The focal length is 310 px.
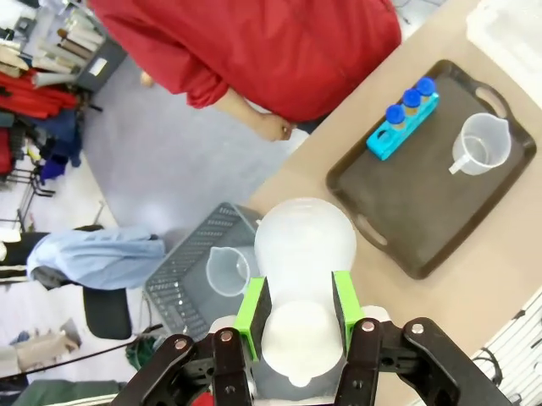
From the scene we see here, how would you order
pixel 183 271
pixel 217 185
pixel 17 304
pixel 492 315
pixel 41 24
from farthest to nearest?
1. pixel 17 304
2. pixel 41 24
3. pixel 217 185
4. pixel 183 271
5. pixel 492 315

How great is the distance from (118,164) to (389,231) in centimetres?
215.5

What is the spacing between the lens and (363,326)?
10.1cm

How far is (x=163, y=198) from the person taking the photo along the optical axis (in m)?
1.958

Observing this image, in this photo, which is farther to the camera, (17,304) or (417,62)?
(17,304)

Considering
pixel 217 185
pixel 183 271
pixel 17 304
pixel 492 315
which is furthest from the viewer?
pixel 17 304

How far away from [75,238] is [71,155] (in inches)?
57.49

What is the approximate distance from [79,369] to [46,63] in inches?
109.96

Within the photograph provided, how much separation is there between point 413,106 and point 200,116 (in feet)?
5.394

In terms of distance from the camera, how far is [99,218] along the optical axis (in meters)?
2.205

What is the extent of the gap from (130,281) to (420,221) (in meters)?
1.490

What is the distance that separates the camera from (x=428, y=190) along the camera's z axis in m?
0.556

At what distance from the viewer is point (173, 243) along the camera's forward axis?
1.908m

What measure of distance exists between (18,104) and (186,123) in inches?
60.64

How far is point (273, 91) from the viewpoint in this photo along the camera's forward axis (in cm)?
62.9

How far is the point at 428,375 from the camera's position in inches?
3.25

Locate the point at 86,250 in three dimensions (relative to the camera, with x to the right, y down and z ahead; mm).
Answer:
(-910, 209, 1303)

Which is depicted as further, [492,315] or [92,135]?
[92,135]

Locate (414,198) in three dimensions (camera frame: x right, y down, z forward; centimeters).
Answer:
(27.9, -1.9, 56.6)

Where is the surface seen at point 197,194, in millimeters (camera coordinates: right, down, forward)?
(-465, -85, 1856)

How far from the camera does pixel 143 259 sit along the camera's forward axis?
63.14 inches

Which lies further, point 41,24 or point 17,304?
point 17,304

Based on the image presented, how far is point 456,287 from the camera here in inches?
20.66
